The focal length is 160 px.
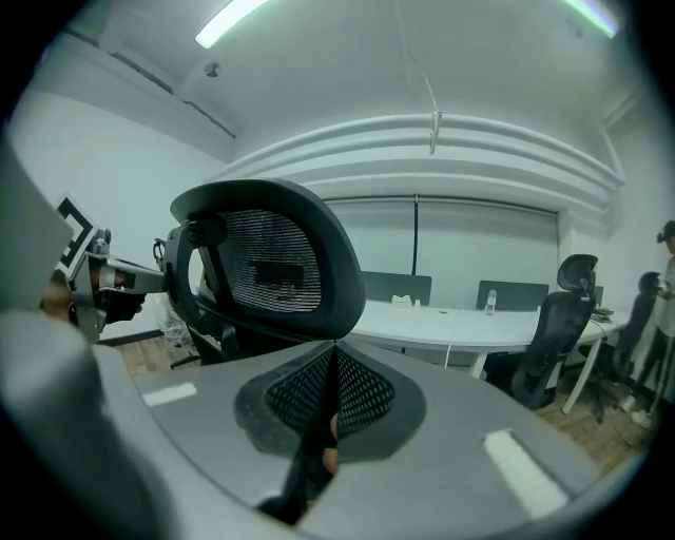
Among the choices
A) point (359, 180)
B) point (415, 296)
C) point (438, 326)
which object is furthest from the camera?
point (359, 180)

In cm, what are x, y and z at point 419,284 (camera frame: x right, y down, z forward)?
(60.6, 13.6, 112.0)

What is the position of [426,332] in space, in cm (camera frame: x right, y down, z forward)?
(43.2, 32.7, 69.2)

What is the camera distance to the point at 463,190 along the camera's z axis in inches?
43.69

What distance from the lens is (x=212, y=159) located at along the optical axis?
1566 millimetres

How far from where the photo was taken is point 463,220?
122.8 centimetres

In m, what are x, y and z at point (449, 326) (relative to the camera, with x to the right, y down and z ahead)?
(0.615, 0.333, 0.748)

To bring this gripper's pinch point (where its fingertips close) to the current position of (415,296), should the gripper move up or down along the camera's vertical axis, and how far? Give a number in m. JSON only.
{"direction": "down", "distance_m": 0.181}

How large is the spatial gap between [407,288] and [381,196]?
0.934 m

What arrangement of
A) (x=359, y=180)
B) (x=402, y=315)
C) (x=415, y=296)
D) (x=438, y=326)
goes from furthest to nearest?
(x=359, y=180), (x=415, y=296), (x=402, y=315), (x=438, y=326)

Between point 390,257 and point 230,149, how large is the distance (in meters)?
2.803

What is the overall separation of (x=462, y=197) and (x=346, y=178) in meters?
1.130

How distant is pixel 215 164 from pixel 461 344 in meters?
3.000

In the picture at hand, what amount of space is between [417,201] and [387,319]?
1.140 meters

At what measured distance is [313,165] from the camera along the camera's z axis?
1445 mm

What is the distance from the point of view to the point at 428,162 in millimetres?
1091

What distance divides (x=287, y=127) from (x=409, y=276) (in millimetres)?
2244

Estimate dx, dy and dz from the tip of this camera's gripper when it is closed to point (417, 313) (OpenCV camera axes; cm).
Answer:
(52.4, 26.0, 85.9)

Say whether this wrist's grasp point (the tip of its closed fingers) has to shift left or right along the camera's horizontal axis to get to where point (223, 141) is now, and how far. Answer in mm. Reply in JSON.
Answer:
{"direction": "left", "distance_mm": 1720}

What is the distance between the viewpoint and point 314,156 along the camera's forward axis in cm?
122.1

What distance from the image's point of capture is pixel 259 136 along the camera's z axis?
5.775 ft

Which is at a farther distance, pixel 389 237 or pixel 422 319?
pixel 389 237

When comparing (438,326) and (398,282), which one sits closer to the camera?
(438,326)

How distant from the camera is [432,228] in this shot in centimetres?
134.3

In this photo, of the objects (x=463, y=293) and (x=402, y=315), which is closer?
(x=402, y=315)

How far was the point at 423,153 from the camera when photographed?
1068 mm

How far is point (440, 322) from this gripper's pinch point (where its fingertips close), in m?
0.969
